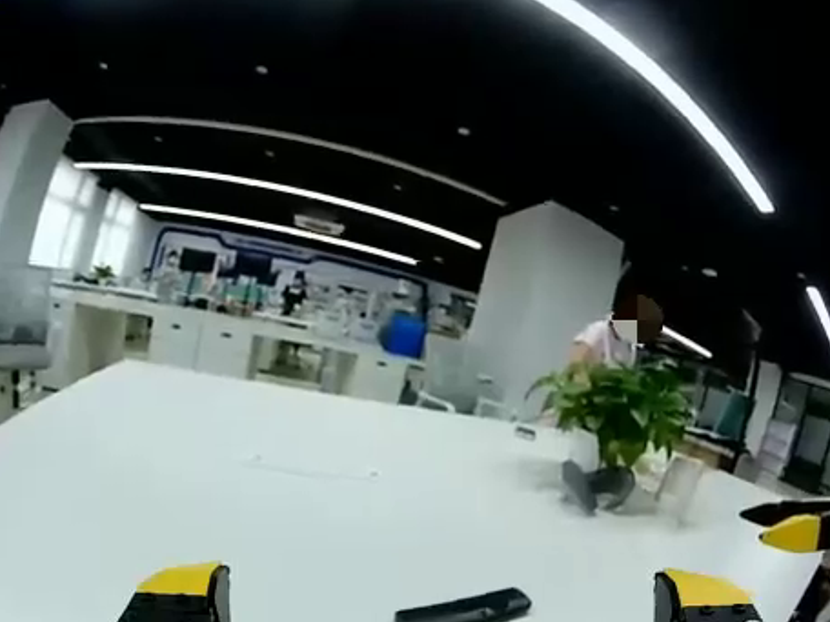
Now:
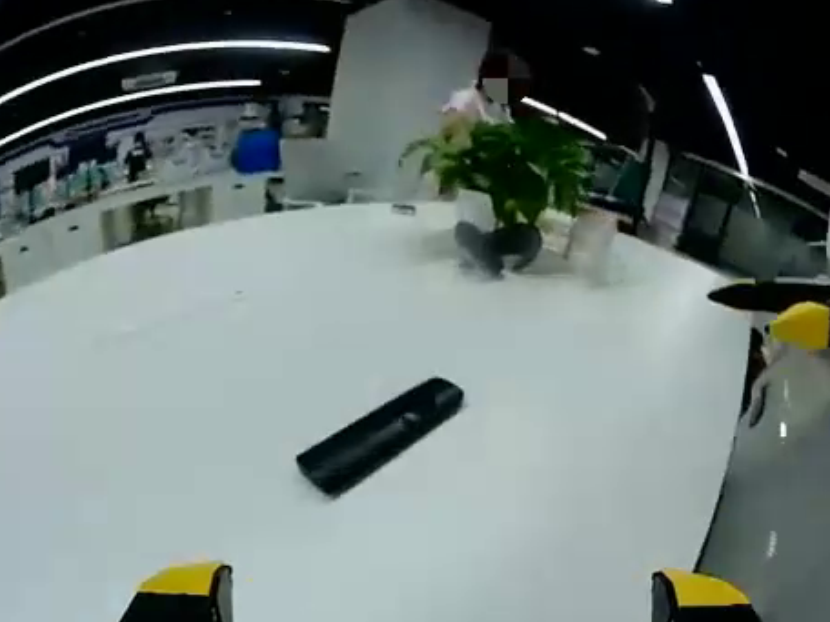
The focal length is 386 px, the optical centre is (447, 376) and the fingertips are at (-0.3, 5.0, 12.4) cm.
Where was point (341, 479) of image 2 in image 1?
out of view
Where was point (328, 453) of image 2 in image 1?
[421, 616]
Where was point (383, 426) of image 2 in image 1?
[465, 610]
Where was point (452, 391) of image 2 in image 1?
[523, 600]
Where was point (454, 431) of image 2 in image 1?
out of view
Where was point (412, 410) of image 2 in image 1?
[489, 605]
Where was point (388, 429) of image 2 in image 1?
[469, 614]
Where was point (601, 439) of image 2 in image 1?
out of view
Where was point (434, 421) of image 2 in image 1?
[503, 617]
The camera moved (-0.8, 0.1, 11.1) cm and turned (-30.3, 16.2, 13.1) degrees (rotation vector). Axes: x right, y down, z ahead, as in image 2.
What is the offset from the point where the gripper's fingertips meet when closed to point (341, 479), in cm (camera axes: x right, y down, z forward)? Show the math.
Same point in image 1: out of view, so can't triangulate
Estimated depth ≈ 25.4 cm
Right of the camera ≈ -7.4 cm
Down from the camera ≈ 7.1 cm
Offset = (right, down, depth) − fingertips = (-7.4, 7.1, 25.4) − (-0.3, 5.0, 12.4) = (-7.1, 2.1, 13.0) cm
Would the fingertips close on that exact spot? no
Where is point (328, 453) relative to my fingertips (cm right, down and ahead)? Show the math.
Same point in image 1: (421, 616)
Lens distortion: too large to triangulate
Estimated depth ≈ 26.3 cm
Right of the camera ≈ -8.5 cm
Down from the camera ≈ 5.5 cm
Offset = (right, down, depth) − fingertips = (-8.5, 5.5, 26.3) − (-0.3, 5.0, 12.4) = (-8.2, 0.5, 13.9) cm
Would the fingertips close on that exact spot? no
